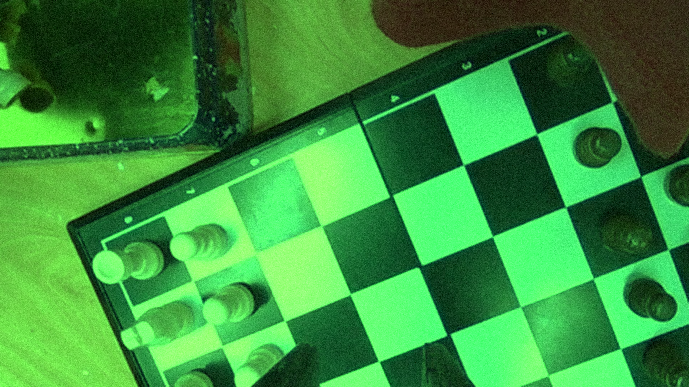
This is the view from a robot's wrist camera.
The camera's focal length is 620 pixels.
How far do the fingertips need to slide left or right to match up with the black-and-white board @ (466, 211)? Estimate: 0.035 meters to the right.
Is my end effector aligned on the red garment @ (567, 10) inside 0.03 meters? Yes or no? no
